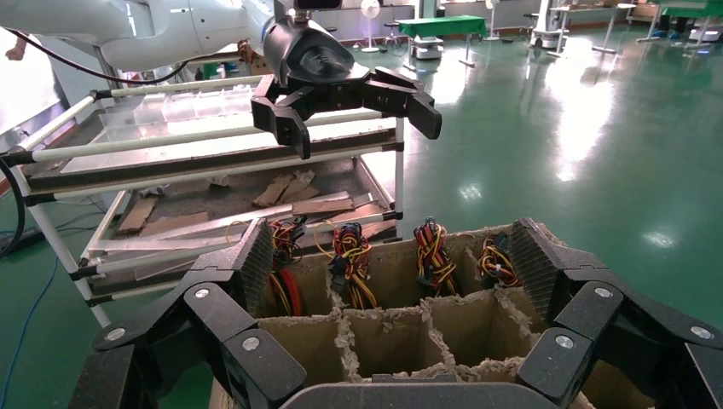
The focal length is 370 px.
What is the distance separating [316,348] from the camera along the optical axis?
418mm

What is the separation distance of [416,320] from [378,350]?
0.205 ft

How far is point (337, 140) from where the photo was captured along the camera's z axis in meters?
1.156

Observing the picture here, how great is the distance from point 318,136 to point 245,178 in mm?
813

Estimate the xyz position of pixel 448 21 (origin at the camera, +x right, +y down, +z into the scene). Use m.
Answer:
(1.309, -2.916, 5.765)

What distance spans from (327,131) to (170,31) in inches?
26.37

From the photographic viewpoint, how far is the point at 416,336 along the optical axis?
423 millimetres

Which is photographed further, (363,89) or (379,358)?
(379,358)

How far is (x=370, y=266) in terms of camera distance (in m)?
0.475

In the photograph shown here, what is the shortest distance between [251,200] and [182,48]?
3.730 ft

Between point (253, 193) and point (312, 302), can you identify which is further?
point (253, 193)

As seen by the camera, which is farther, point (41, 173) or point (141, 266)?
point (141, 266)

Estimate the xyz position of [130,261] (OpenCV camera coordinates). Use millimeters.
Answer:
(-774, 173, 1217)

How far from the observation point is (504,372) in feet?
1.126

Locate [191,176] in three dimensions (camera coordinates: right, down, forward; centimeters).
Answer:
(-50.3, -9.2, 107.5)

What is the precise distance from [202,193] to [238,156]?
724 millimetres

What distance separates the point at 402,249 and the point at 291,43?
26.9 cm

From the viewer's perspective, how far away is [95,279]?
1210 millimetres

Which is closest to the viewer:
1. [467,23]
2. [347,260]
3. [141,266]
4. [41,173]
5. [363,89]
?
[363,89]

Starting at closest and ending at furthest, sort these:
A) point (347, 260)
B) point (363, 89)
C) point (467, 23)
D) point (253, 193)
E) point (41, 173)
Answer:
1. point (363, 89)
2. point (347, 260)
3. point (41, 173)
4. point (253, 193)
5. point (467, 23)

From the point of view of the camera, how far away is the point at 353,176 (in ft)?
5.921

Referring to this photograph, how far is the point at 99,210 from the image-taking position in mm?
2303

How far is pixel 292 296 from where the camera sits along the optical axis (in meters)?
0.454
